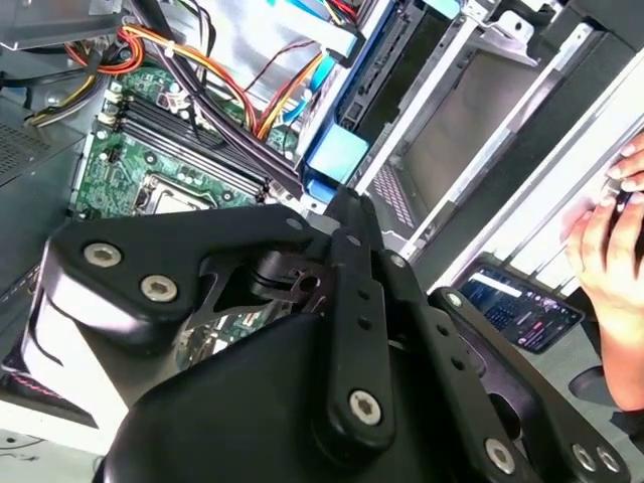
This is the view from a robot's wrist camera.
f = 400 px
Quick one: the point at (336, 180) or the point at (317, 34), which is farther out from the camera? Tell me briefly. Looks like the point at (336, 180).
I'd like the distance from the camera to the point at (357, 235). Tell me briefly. It's about 12.8cm away.
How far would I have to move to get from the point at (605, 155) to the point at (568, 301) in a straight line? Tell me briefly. I get 17.5cm.
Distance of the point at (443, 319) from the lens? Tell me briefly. 10.0cm, roughly.
